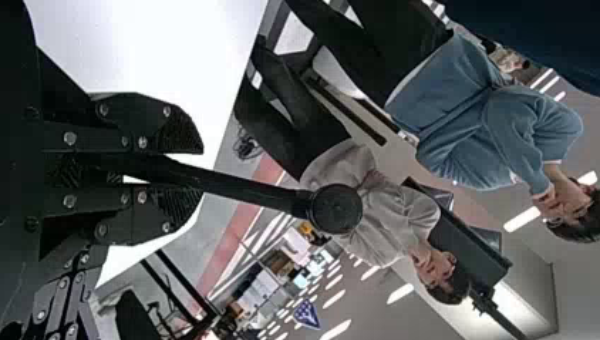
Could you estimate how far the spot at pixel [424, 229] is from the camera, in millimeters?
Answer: 1271 millimeters
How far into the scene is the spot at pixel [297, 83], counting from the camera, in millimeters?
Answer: 1446 millimeters
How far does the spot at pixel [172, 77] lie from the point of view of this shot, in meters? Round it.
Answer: 0.45 meters
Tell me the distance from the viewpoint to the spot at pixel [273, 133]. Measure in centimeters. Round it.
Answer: 149 centimeters
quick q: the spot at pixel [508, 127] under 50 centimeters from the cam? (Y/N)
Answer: N
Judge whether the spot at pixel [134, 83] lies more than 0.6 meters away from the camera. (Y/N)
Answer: N
